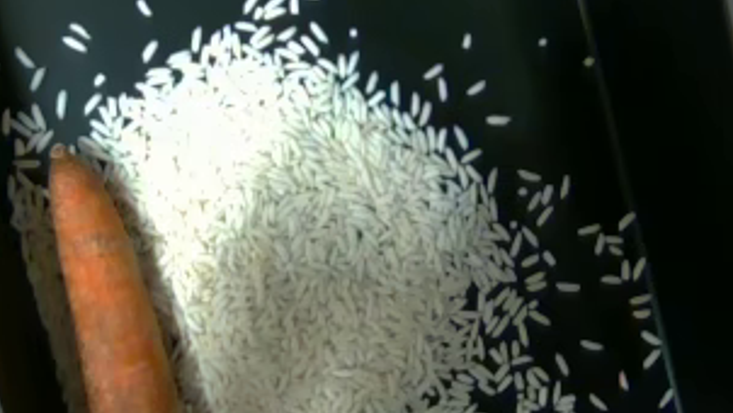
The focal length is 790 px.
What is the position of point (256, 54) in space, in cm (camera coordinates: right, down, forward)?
(-3.0, -4.0, 20.8)

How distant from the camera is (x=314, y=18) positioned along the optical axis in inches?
8.36

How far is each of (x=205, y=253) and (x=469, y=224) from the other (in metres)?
0.074

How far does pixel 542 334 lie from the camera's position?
9.18 inches

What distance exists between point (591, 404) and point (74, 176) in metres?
0.159

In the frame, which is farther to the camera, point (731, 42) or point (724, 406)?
point (724, 406)

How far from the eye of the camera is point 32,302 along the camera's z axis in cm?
19.4

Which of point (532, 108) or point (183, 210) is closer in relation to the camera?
point (183, 210)

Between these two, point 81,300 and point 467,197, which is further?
point 467,197

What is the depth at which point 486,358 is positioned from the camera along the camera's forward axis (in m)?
0.228

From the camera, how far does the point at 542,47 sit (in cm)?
23.1

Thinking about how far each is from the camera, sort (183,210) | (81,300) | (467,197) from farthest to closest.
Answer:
(467,197) > (183,210) > (81,300)

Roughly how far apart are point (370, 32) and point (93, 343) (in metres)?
0.109

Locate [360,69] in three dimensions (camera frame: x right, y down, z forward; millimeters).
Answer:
(-3, -37, 216)

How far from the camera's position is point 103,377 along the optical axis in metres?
0.180

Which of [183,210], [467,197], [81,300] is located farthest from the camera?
[467,197]

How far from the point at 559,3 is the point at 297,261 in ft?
0.336

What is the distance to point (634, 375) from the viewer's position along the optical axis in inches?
9.53

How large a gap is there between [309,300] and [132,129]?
0.214 ft

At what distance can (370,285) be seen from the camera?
0.713 feet

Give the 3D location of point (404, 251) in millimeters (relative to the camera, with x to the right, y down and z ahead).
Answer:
(9, 12, 220)

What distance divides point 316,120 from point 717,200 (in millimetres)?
103

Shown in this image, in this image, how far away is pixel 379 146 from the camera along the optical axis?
8.57 inches
